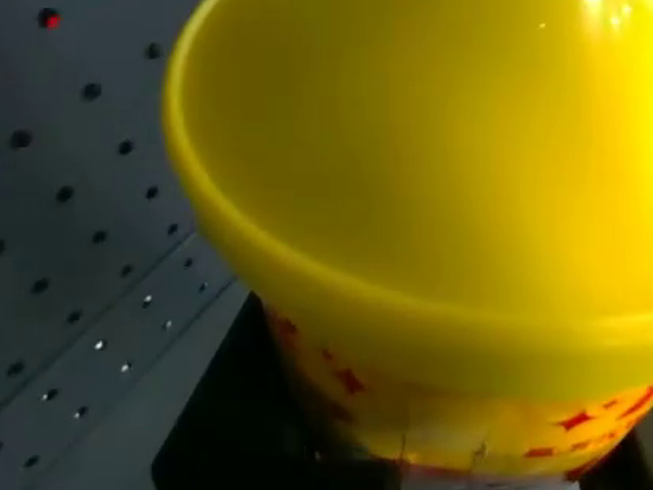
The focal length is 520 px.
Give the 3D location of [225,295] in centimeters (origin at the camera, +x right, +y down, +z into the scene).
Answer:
(-5.3, 2.7, 28.7)

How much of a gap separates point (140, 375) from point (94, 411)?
0.024m

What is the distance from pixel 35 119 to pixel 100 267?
0.220ft

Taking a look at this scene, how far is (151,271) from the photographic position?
0.775 ft

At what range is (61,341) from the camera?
0.218m

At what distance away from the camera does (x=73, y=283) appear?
0.207 metres

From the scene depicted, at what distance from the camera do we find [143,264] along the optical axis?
231 mm

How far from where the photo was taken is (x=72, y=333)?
22.0 cm

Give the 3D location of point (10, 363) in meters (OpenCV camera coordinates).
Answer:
(-0.114, 0.043, 0.204)

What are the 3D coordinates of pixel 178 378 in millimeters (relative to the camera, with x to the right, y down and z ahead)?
(-71, 65, 264)

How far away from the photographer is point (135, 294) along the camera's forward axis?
23.6 centimetres

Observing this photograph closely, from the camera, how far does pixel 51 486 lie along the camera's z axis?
244 mm

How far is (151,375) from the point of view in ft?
0.877

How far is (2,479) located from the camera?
0.231 meters

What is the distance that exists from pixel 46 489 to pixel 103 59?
0.615ft
